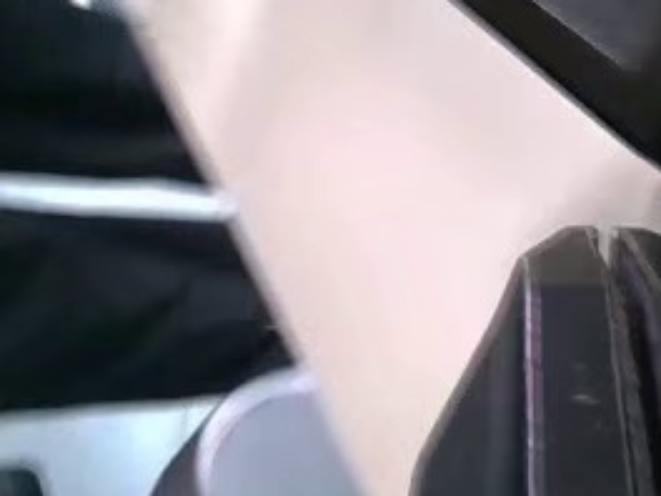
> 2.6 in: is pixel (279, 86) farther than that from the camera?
yep
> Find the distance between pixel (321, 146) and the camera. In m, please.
0.14 m
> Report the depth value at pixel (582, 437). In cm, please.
6 cm
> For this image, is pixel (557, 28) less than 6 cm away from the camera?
nope
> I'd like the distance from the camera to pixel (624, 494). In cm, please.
6 cm
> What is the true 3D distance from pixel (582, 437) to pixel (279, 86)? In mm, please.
98 mm
